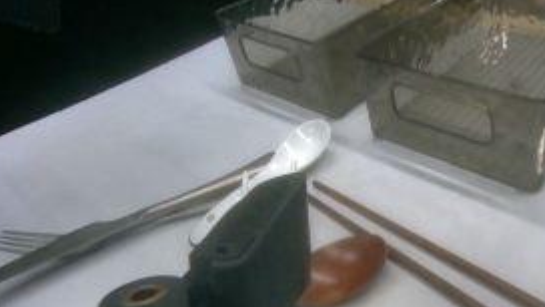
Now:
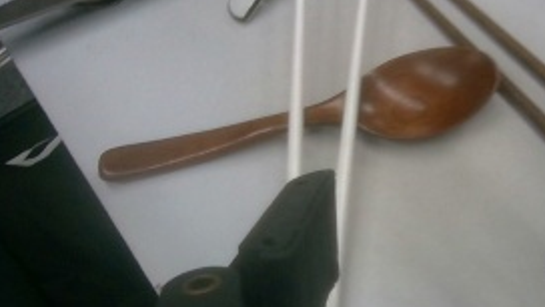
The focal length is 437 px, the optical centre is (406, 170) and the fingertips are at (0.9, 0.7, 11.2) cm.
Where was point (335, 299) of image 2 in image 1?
out of view
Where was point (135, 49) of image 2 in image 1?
[109, 281]
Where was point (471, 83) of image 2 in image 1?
[367, 255]
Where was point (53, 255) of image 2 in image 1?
out of view
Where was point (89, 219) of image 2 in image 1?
out of view
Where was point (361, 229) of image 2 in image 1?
out of view
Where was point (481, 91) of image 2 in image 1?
[376, 260]
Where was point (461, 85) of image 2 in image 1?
[360, 258]
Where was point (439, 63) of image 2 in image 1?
[343, 246]
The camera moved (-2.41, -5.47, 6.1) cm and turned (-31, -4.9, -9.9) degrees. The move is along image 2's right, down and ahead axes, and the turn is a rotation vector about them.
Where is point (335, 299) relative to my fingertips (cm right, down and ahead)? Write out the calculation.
In image 1: out of view, so can't triangulate
Estimated depth ≈ 17.6 cm
Right of the camera = (x - centre x) · depth / focal length = (335 - 406) · 17.6 / 437 = -2.9 cm
Down from the camera = (y - centre y) · depth / focal length = (299 - 170) · 17.6 / 437 = 5.2 cm
From the fingertips = (right, down, depth) - fingertips = (-2.9, 5.2, 17.6) - (0.9, 0.7, 11.2) = (-3.8, 4.5, 6.4) cm
If I closed now, would that point be between the fingertips? no
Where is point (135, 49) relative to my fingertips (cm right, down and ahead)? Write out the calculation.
In image 1: (109, 281)
Lens distortion: small
Corrected for the turn = (109, 281) rotated by (31, 4.9, 9.9) degrees = (156, -10)
Disparity in y = -10 - 49 = -59 px
Pixels from centre = -10 - 170 = -180 px
Depth = (focal length · move down - pixels from centre · move ahead) / disparity = (437 · (-5.47) - (-180) · 6.1) / (-59) = (-2390.39 - (-1098)) / (-59) = -1292.39 / (-59) = 21.9 cm
Right of the camera = (x - centre x) · depth / focal length = (135 - 406) · 21.9 / 437 = -13.6 cm
Down from the camera = (y - centre y) · depth / focal length = (49 - 170) · 21.9 / 437 = -6.1 cm
From the fingertips = (right, down, depth) - fingertips = (-13.6, -6.1, 21.9) - (0.9, 0.7, 11.2) = (-14.5, -6.8, 10.7) cm
If I closed now, would that point be between the fingertips? no
